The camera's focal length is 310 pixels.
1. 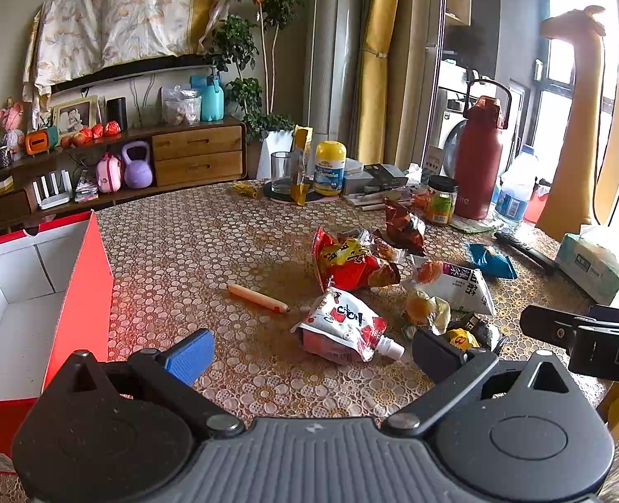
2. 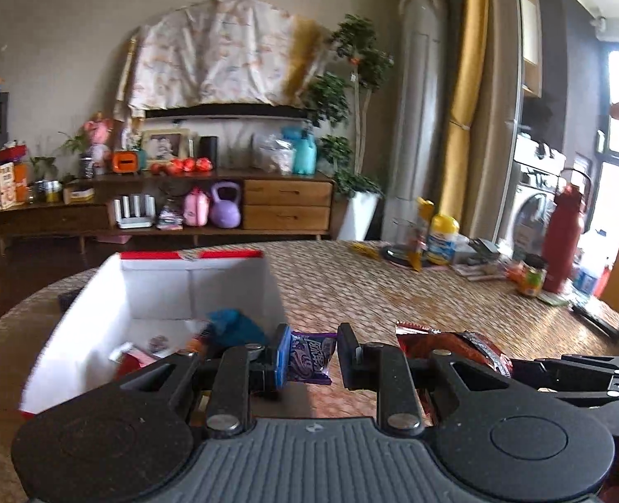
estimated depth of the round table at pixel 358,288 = 54.4 centimeters
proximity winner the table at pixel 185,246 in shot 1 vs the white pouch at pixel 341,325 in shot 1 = the white pouch
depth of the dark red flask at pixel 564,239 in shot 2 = 53.1 centimeters
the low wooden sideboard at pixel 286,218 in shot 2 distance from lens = 172.8 centimeters
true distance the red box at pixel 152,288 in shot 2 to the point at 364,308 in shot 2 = 32.0 centimeters
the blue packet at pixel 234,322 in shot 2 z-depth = 29.9 centimeters
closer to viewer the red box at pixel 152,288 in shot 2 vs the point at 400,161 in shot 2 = the red box at pixel 152,288 in shot 2
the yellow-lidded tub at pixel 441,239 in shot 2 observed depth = 63.8 centimeters
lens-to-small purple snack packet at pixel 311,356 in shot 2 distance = 13.5 centimeters
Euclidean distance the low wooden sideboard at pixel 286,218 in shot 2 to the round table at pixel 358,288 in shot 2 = 122.9 centimeters
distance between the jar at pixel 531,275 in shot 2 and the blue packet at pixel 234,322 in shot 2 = 58.9 centimeters
